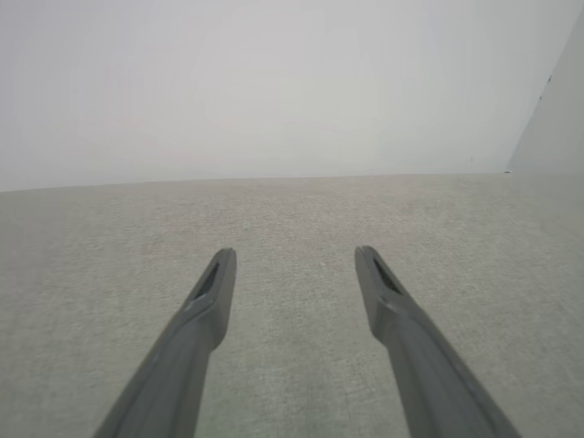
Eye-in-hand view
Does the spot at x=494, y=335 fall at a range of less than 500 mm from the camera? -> Yes
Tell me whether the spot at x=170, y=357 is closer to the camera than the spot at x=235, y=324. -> Yes
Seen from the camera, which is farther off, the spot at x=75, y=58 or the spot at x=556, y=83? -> The spot at x=556, y=83
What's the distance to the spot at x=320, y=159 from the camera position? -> 575 mm
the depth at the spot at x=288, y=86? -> 486 mm
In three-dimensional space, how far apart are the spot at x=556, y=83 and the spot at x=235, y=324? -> 786 mm
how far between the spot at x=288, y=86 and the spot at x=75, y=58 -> 306 mm
